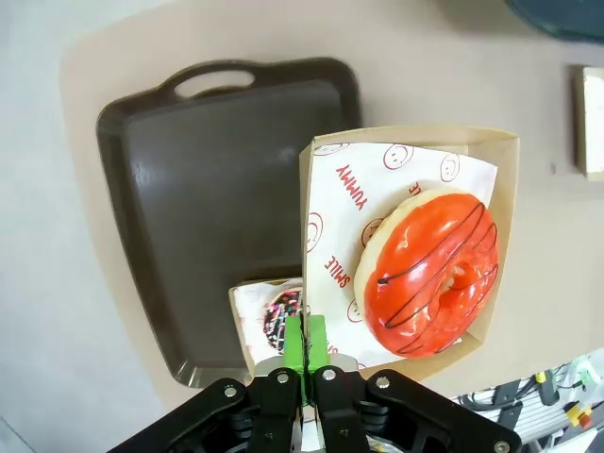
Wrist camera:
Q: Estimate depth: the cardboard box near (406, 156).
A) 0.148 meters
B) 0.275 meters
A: A
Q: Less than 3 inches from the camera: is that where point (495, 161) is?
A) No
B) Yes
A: A
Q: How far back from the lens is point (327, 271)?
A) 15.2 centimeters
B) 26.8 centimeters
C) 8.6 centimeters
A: A
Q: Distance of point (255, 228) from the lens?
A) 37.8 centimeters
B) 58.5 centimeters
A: A
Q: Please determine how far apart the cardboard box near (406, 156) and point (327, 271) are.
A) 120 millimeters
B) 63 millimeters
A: B
